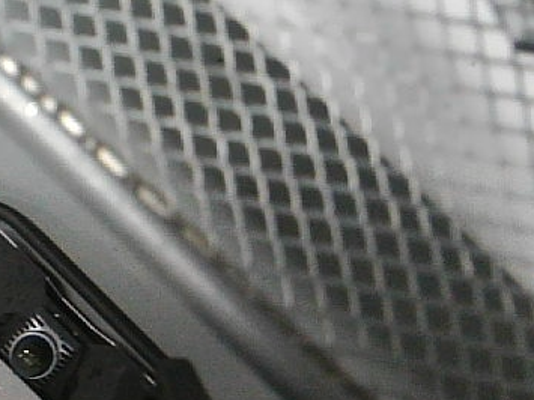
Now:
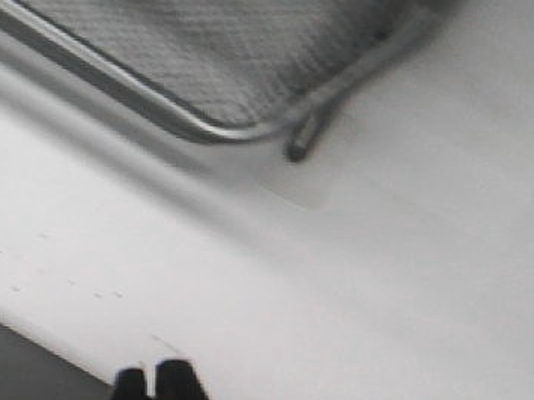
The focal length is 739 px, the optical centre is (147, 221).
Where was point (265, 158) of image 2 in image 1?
out of view
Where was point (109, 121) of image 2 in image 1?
out of view
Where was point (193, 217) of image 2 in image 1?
out of view
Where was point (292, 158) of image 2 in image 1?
out of view
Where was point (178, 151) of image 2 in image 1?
out of view
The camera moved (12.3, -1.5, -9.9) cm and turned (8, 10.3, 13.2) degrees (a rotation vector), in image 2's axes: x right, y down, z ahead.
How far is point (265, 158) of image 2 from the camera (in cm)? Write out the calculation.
Match in image 1: out of view, so can't triangulate
Estimated depth ≈ 30.1 cm
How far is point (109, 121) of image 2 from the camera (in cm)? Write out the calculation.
Match in image 1: out of view, so can't triangulate
Estimated depth ≈ 29.7 cm
